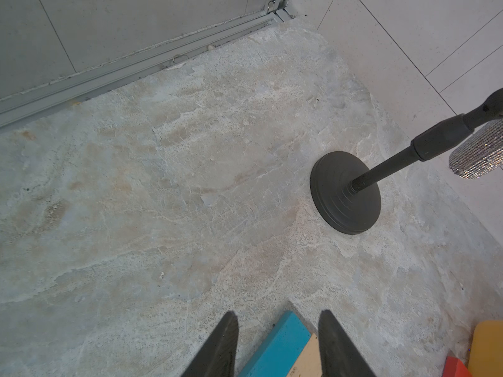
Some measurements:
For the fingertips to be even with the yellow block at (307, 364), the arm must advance 4.6 centimetres.
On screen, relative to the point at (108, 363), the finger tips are higher.
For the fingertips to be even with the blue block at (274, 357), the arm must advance 4.4 centimetres.
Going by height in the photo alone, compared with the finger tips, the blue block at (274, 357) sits lower.
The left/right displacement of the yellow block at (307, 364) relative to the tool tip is 2.6 centimetres to the right.
